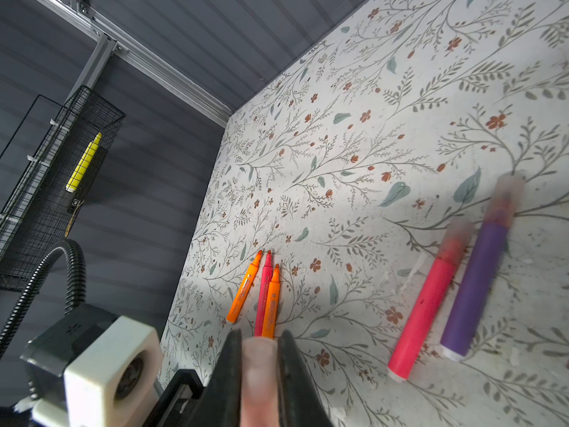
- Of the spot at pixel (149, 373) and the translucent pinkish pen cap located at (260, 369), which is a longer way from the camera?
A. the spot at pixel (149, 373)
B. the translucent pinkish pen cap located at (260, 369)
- A
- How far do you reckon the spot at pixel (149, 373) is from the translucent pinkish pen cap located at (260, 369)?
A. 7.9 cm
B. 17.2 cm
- A
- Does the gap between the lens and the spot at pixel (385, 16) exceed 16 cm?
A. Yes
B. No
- A
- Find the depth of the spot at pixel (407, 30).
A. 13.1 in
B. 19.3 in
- A
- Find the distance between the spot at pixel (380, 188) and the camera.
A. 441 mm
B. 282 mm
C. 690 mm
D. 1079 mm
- B
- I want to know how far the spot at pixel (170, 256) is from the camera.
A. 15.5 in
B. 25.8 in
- B
